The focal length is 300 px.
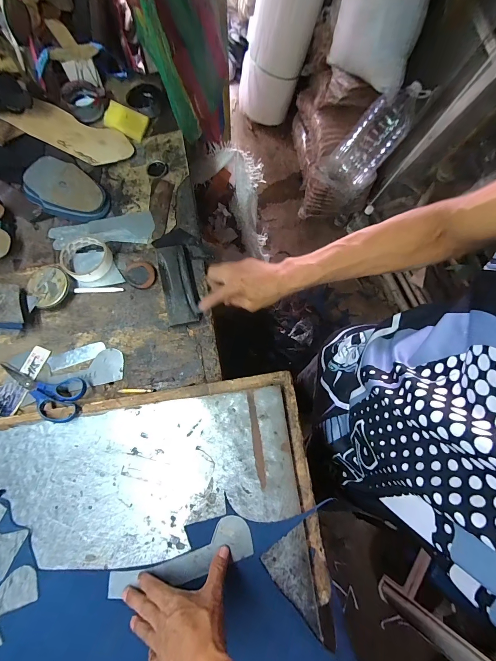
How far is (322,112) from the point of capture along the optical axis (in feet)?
4.81

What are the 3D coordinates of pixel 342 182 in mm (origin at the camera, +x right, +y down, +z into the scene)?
(435, -682, 1366)

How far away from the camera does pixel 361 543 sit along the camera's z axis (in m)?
1.23

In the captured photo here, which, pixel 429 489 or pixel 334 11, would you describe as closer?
pixel 429 489

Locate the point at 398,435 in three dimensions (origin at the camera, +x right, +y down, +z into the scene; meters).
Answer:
(0.163, 0.114, 0.320)

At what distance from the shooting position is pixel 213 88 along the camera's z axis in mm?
716

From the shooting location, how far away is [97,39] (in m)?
0.60

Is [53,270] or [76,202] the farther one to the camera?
[76,202]

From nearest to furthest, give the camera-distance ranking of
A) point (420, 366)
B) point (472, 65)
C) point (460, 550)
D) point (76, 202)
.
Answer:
1. point (460, 550)
2. point (420, 366)
3. point (76, 202)
4. point (472, 65)

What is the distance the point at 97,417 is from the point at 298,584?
1.223 ft

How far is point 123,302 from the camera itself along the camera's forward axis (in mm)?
537

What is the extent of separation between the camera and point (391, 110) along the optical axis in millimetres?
1201

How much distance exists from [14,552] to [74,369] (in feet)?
0.87

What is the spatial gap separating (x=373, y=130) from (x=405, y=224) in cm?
113.9

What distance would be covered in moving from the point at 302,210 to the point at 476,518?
1531 millimetres

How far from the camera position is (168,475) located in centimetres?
44.1

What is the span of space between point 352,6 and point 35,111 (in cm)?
123.8

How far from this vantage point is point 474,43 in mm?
1287

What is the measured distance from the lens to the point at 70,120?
617 millimetres

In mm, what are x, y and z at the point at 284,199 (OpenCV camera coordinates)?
(208, -738, 1661)

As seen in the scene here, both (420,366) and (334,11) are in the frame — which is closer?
(420,366)

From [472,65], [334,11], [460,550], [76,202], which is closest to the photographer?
[460,550]

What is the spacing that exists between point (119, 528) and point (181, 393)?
0.21 m
